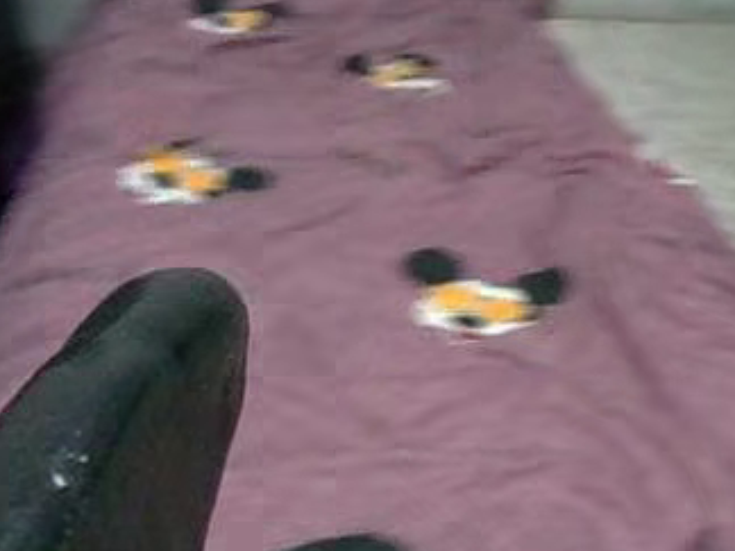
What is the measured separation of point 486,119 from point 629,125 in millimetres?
196

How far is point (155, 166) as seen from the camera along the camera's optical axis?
91.0cm

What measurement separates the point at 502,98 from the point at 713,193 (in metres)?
0.275

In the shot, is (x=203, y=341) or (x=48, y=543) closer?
(x=48, y=543)

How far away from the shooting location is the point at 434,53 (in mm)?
1178

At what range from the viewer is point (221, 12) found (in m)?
1.203

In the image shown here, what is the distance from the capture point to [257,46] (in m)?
1.143

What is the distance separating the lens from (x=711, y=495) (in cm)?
54.8

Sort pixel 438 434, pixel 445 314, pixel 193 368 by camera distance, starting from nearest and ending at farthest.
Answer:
pixel 193 368
pixel 438 434
pixel 445 314

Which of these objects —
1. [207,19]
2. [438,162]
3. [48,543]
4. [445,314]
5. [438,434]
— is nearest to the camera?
[48,543]

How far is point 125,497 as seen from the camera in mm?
72

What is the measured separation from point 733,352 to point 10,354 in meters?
0.532

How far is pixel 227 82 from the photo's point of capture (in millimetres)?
1060

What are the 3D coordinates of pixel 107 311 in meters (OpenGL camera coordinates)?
(-0.024, -0.003, -0.090)

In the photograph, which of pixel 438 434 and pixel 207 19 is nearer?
pixel 438 434

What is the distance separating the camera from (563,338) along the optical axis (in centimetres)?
70.1

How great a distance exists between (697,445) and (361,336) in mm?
256

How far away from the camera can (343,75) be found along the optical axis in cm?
109.8

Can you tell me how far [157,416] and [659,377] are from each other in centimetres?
62.3

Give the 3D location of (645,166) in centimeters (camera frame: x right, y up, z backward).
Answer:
(28.9, 11.4, -93.4)

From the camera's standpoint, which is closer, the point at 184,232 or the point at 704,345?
the point at 704,345

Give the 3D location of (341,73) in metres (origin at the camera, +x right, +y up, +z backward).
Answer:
(-0.029, 0.239, -1.103)

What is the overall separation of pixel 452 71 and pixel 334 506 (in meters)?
0.709
